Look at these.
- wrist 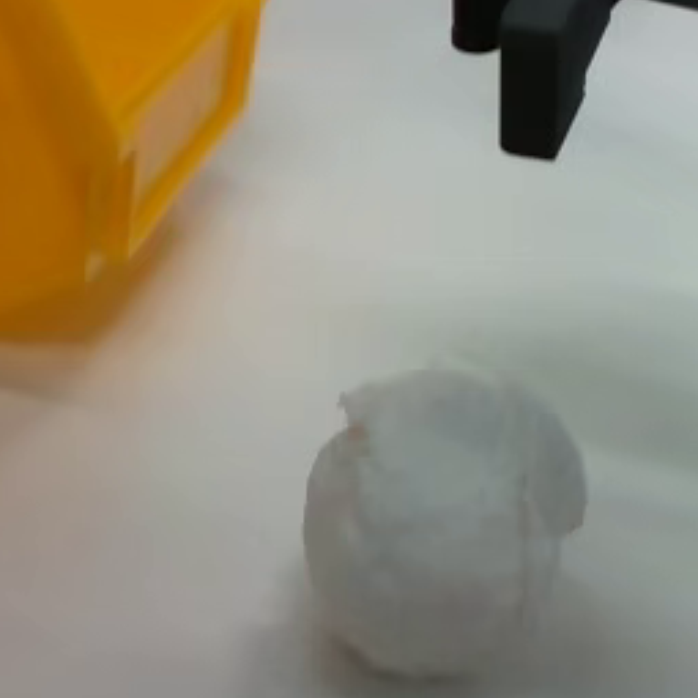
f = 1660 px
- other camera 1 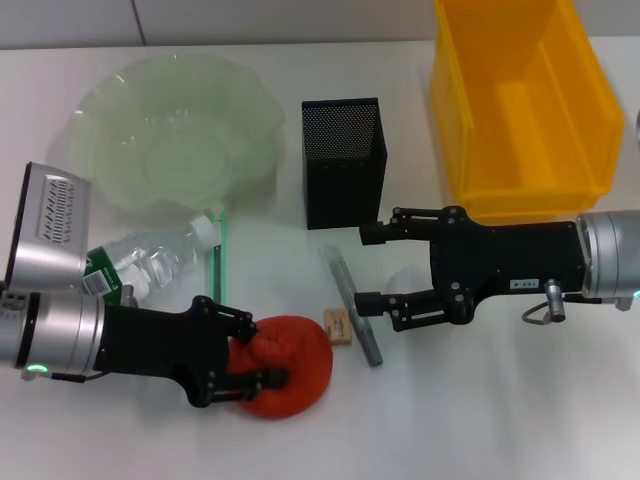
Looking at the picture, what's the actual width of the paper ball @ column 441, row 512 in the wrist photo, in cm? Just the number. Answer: 4.5
